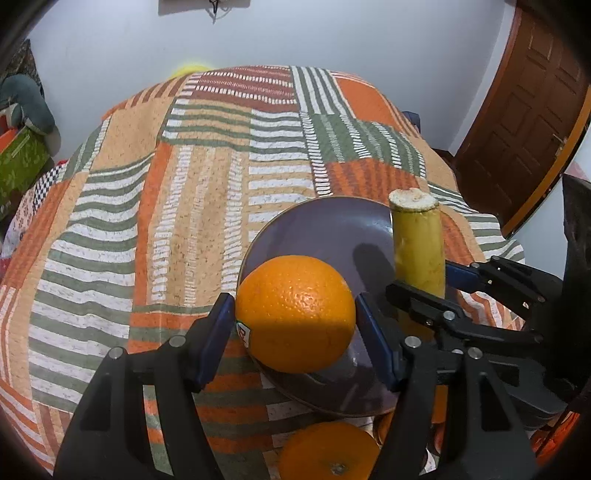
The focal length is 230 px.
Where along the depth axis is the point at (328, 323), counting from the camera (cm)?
About 9.8 centimetres.
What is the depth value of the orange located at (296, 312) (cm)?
It's roughly 9.7 centimetres from the lens.
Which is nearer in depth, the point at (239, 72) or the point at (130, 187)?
I'd say the point at (130, 187).
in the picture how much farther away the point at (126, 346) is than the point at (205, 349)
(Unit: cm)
Looks like 5.8 centimetres.
